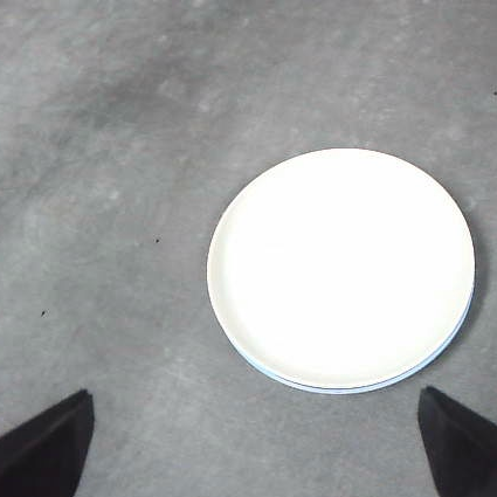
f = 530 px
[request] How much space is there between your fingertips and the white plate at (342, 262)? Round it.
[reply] approx. 32 cm
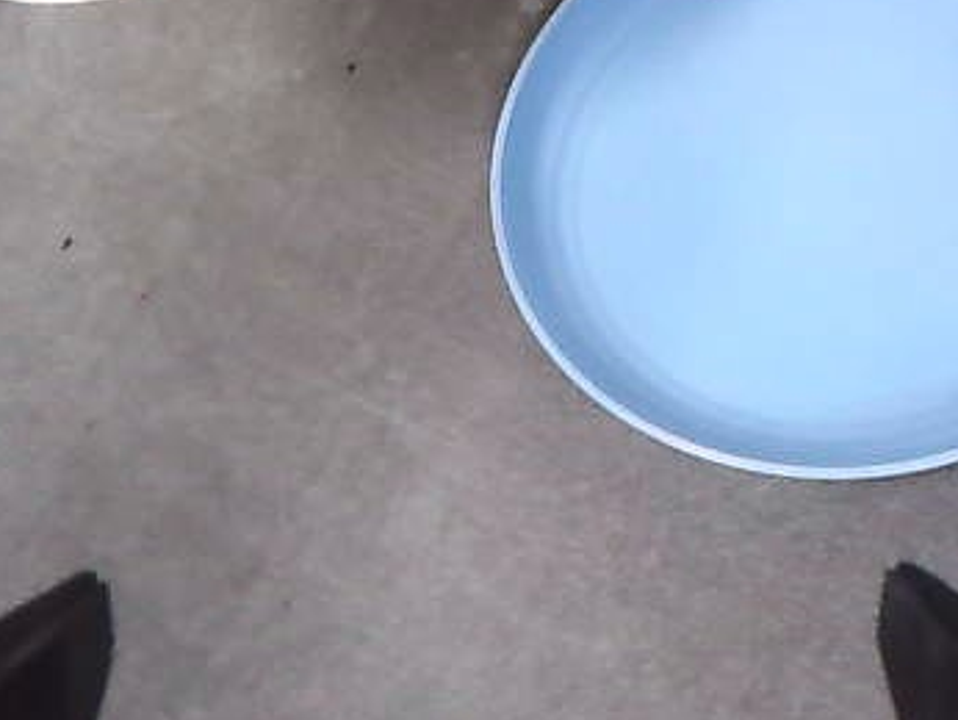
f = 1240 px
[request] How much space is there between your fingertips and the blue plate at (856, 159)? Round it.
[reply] approx. 28 cm
